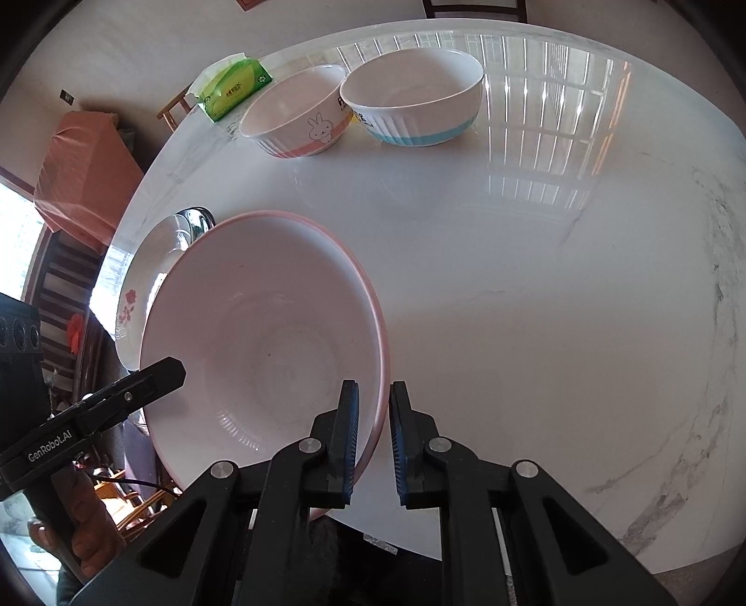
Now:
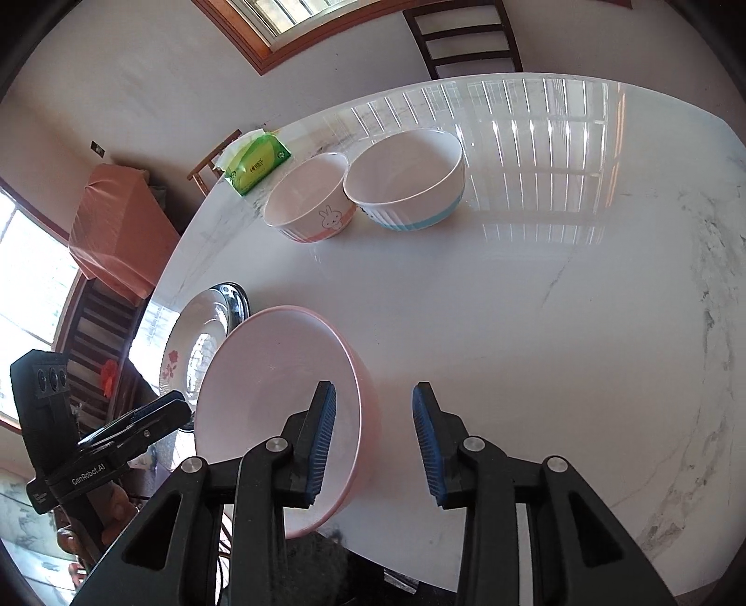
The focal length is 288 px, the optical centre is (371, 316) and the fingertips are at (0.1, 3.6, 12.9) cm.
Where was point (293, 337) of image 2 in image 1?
[270, 253]
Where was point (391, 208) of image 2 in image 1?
[398, 114]
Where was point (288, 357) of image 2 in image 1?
[262, 280]
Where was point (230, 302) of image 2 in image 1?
[195, 229]
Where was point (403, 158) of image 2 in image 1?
[409, 73]
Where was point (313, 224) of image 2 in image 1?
[299, 134]
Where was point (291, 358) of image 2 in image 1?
[265, 281]
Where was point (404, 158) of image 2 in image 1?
[410, 74]
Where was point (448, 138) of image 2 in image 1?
[464, 57]
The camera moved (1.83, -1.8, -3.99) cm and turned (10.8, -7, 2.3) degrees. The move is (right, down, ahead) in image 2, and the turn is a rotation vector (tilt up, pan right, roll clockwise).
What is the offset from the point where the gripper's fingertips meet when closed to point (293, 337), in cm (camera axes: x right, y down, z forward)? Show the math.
Match in image 1: (270, 253)
Lens distortion: too large to triangulate
Depth by eye ~ 19.6 cm
Right of the camera = (x - centre x) * depth / focal length = (293 - 371) * 19.6 / 288 = -5.3 cm
Down from the camera = (y - centre y) * depth / focal length = (337 - 316) * 19.6 / 288 = 1.4 cm
From the fingertips = (right, down, depth) - fingertips = (-5.3, 1.4, 19.6) - (0.1, 3.6, 12.9) = (-5.4, -2.2, 6.7) cm
Between the fingers? no
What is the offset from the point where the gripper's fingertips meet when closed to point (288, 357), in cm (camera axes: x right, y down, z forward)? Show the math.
Match in image 1: (262, 280)
Lens distortion: too large to triangulate
Depth by eye ~ 20.6 cm
Right of the camera ~ -6.2 cm
Down from the camera ~ 3.0 cm
From the fingertips = (right, down, depth) - fingertips = (-6.2, 3.0, 20.6) - (0.1, 3.6, 12.9) = (-6.3, -0.6, 7.7) cm
Between the fingers? no
